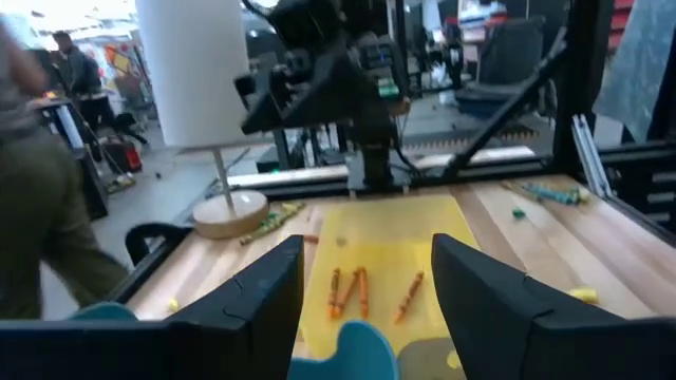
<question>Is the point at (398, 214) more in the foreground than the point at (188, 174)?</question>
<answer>Yes.</answer>
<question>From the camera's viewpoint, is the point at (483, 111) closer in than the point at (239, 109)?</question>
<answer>No.</answer>
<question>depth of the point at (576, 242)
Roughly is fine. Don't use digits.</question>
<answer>Forty-six centimetres.</answer>
